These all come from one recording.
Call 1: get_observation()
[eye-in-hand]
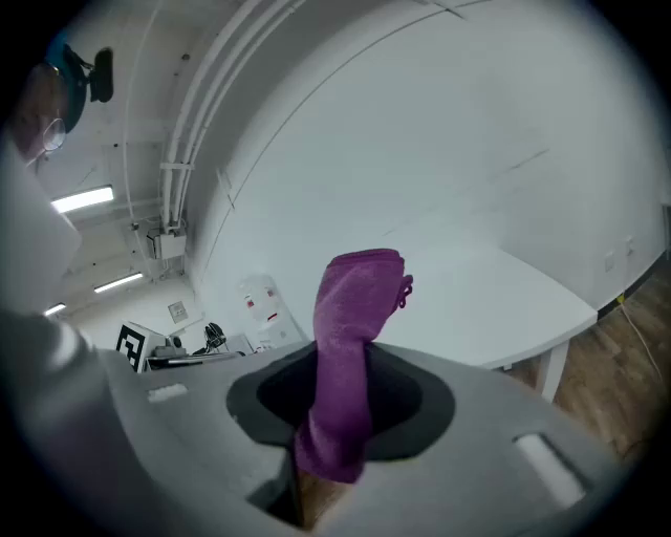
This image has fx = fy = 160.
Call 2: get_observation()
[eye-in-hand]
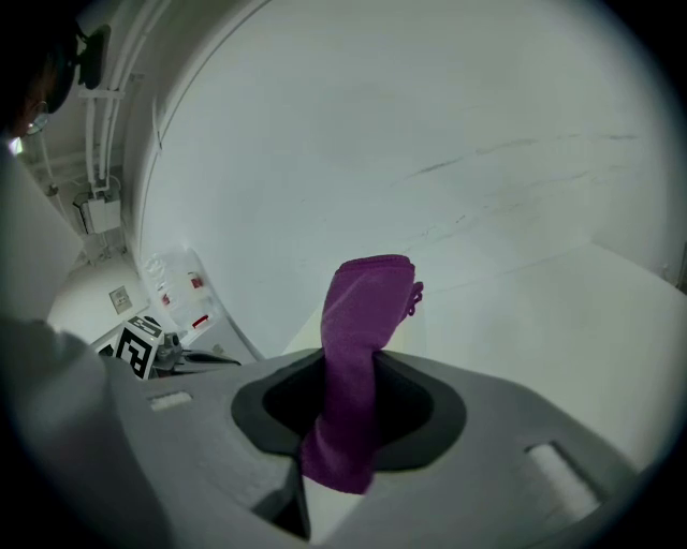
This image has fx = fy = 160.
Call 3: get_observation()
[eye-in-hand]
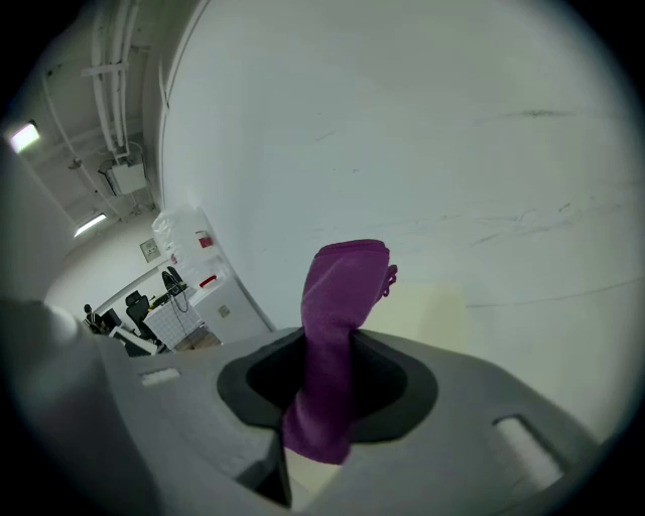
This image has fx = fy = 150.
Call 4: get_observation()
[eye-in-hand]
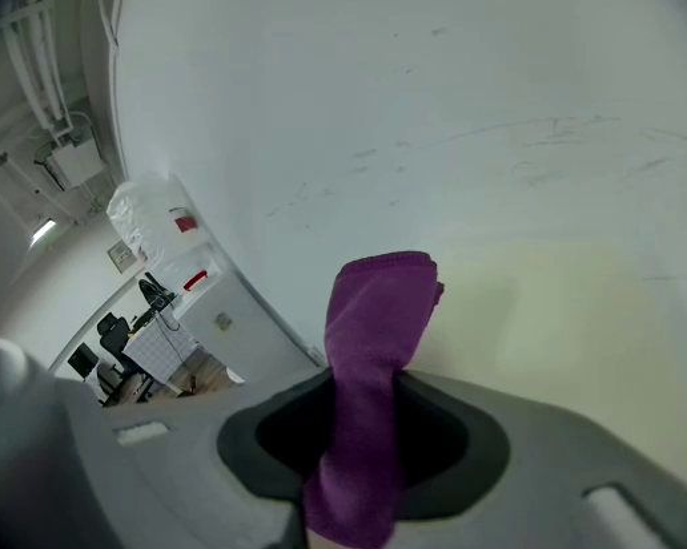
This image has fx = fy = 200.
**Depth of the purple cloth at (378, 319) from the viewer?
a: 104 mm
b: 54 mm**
a

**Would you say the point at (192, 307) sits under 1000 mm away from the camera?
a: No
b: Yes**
b

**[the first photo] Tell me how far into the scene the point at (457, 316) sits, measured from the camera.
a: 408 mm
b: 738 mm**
b

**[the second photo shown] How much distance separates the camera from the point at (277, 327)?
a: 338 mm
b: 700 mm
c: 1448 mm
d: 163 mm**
b

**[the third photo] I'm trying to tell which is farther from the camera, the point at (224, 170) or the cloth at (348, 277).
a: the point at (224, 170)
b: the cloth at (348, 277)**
a

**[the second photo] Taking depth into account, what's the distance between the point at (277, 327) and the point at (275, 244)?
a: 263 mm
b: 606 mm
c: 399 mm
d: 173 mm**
c

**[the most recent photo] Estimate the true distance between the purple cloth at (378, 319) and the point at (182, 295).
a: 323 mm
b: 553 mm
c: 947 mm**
c

